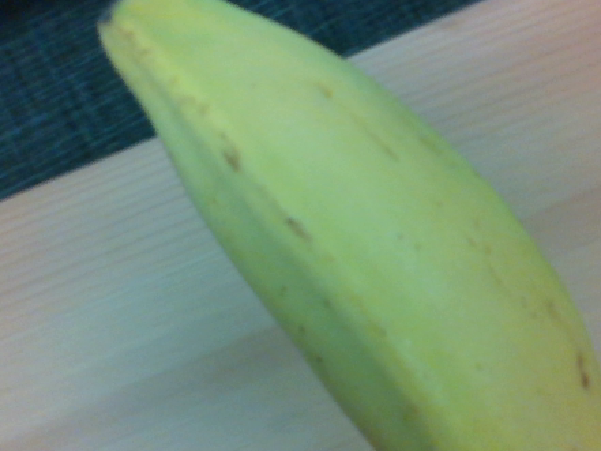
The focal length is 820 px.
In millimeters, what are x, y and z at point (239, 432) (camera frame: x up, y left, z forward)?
(-64, 19, 253)

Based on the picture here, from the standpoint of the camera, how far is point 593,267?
0.259 m

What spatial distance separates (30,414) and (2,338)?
0.025m

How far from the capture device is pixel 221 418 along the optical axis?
25.4 centimetres

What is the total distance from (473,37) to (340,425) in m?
0.129

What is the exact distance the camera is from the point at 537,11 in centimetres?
26.5

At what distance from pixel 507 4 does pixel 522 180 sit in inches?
2.19

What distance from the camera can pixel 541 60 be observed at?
264mm

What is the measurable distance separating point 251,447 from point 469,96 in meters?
0.129

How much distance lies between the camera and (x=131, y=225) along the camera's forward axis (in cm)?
25.5

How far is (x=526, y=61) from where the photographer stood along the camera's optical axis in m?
0.264

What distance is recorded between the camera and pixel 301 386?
0.834 ft

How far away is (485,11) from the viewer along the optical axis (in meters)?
0.264

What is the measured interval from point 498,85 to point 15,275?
0.528ft

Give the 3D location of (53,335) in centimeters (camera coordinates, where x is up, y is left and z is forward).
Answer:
(-3.4, 7.6, 25.3)

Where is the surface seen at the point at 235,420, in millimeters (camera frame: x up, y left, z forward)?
(-60, 20, 253)

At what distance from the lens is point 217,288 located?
10.04 inches

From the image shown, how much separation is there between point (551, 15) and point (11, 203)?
179 millimetres
